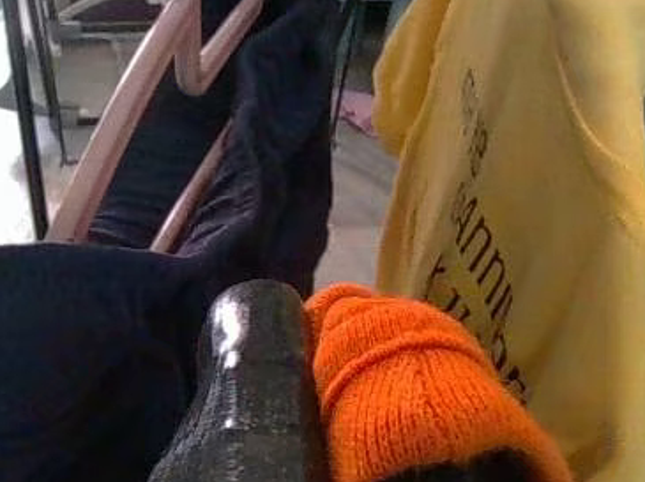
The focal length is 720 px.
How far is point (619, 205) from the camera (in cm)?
24.5
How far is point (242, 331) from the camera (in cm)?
7.4
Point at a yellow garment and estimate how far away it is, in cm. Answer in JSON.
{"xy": [566, 2], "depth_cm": 25.5}
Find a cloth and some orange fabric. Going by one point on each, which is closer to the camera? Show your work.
Cloth: pixel (68, 343), depth ≈ 15.2 cm
Orange fabric: pixel (412, 396), depth ≈ 6.2 cm
Compare the depths: 6.2 < 15.2
Closer to the camera: orange fabric
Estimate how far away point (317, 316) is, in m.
0.087
